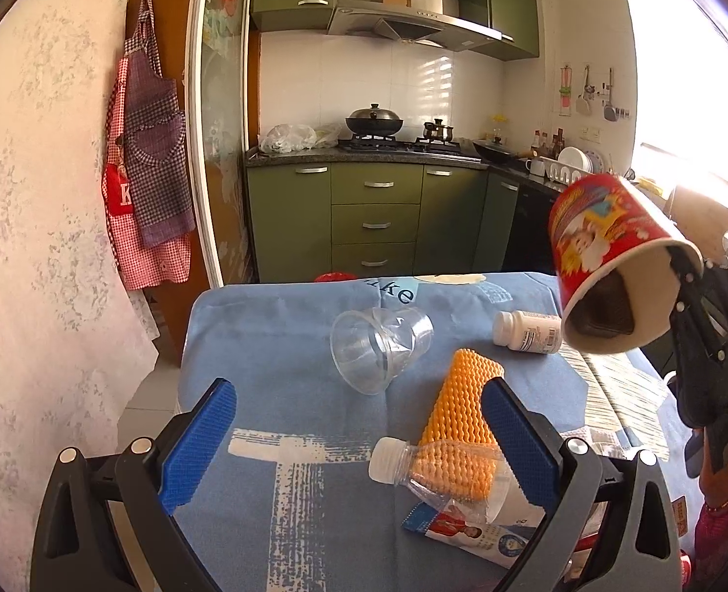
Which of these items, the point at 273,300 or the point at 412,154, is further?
the point at 412,154

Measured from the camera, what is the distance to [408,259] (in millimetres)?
1647

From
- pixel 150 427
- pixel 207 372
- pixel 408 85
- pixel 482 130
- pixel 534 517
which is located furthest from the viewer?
pixel 482 130

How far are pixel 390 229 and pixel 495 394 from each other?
1.495 meters

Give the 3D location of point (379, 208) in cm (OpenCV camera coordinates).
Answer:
(8.1, -44.3, 146.9)

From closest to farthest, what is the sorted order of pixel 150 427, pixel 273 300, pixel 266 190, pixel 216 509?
1. pixel 216 509
2. pixel 273 300
3. pixel 150 427
4. pixel 266 190

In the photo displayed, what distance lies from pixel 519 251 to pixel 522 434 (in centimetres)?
145.6

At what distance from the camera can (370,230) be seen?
4.994ft

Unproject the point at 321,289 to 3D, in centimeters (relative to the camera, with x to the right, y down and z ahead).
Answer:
(-5.3, -0.8, 37.7)

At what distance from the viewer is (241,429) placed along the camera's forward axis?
0.225 m

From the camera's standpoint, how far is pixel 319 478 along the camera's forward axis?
19.5 centimetres

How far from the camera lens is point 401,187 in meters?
1.436

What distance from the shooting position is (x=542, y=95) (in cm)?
133.6

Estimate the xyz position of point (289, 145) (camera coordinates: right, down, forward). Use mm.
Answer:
(-386, -797, 1418)

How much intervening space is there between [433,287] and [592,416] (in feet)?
0.858

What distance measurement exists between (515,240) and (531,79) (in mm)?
1222

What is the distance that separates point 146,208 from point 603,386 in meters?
1.093

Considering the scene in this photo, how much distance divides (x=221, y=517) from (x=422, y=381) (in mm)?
219

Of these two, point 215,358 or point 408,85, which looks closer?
point 215,358

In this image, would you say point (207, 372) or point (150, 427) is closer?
point (207, 372)

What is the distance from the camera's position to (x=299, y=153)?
1364 mm

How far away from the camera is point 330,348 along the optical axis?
0.313 meters

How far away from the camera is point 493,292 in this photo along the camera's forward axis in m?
0.392
